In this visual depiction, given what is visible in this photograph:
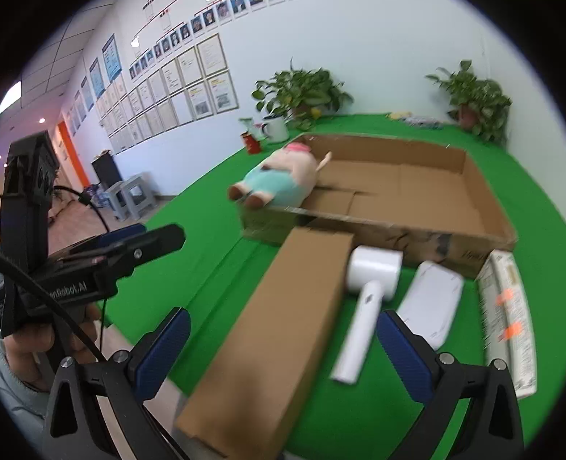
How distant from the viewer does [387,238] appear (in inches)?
9.90

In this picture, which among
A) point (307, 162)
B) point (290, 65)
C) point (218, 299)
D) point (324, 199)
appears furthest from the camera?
point (290, 65)

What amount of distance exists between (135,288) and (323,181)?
1.506ft

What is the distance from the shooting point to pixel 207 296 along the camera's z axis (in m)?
0.306

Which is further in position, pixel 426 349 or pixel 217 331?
pixel 217 331

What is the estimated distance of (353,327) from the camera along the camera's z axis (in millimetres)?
195

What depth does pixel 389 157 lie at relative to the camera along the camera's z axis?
0.498 meters

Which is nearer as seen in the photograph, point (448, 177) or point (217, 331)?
point (217, 331)

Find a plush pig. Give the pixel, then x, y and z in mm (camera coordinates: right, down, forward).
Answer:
(281, 176), at (-2, -85, 344)

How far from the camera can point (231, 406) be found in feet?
0.429

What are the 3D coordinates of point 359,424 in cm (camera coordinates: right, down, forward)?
(7.2, 17.9, 13.8)

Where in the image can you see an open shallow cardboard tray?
(473, 181)

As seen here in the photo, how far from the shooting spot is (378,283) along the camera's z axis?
8.66 inches

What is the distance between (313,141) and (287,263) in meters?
0.434

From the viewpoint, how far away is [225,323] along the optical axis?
0.265 metres

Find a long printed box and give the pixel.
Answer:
(506,322)

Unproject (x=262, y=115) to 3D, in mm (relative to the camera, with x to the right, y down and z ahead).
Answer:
(-139, -787, 1374)

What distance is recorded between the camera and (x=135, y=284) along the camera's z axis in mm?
364

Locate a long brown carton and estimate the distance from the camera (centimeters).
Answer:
(274, 326), 18.5 centimeters

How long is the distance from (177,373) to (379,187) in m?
0.479

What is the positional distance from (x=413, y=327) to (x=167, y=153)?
242.7 cm
